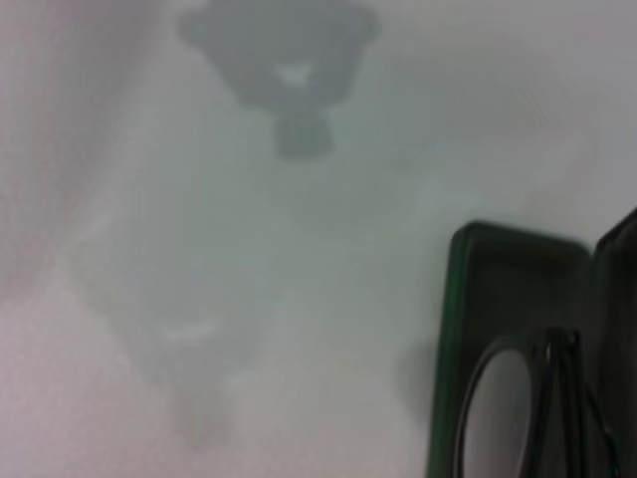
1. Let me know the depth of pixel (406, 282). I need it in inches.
11.2 in.
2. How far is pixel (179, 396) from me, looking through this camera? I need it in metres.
0.250 m.
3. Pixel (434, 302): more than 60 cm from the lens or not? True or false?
False.
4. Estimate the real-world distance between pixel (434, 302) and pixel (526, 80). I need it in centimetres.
13.0 cm.
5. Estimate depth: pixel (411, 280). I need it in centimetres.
28.4 cm.
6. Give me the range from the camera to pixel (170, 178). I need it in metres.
0.267 m.
